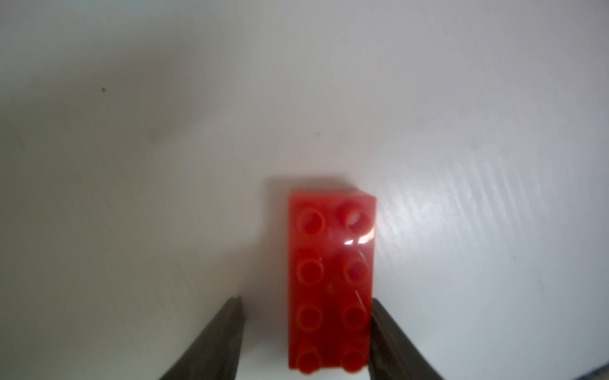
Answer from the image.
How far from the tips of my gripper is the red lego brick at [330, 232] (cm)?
4.2 cm
